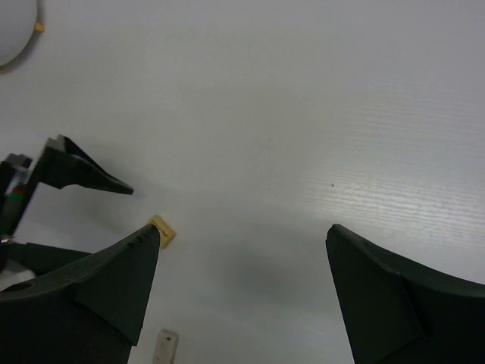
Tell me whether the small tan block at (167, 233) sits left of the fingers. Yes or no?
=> yes
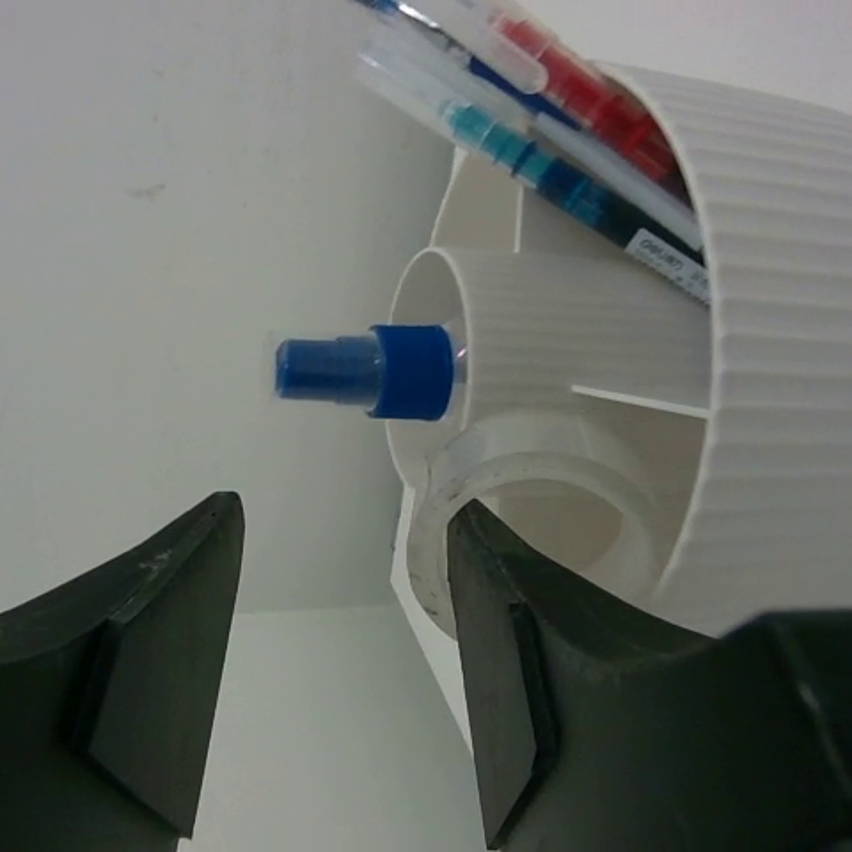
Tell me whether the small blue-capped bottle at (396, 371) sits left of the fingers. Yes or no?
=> no
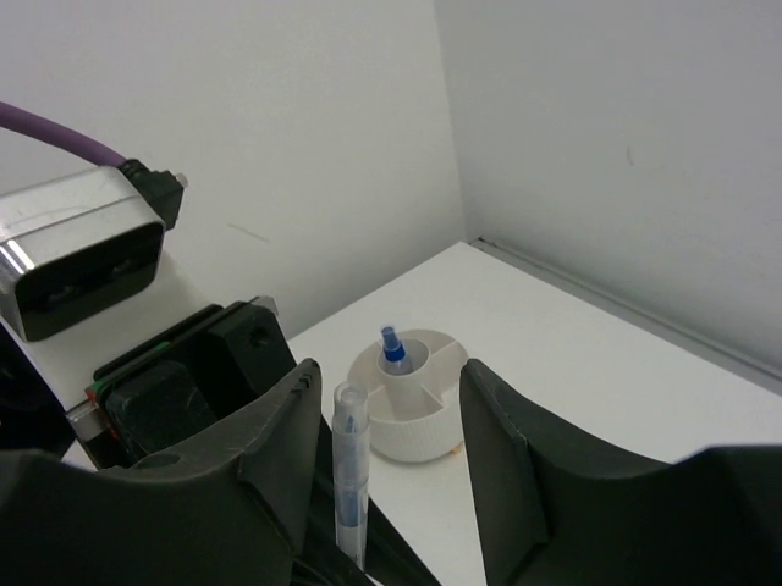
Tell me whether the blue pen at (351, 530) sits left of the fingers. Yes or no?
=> yes
